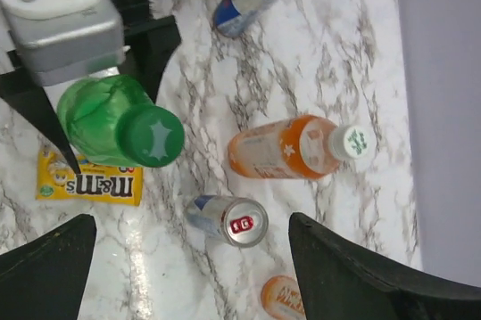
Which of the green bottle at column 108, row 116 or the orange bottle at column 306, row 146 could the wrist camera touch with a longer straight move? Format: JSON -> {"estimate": "the orange bottle"}
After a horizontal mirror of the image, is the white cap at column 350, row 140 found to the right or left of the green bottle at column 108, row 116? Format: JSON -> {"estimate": "left"}
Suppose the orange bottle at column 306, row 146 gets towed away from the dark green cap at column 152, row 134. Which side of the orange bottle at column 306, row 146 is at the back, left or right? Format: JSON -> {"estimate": "left"}
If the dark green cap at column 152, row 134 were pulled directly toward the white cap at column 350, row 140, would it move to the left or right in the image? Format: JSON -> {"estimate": "right"}
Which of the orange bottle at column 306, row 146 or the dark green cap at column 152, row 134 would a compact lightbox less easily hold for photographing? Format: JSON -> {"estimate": "the orange bottle"}
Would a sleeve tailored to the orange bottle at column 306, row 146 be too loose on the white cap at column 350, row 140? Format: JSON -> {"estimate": "yes"}
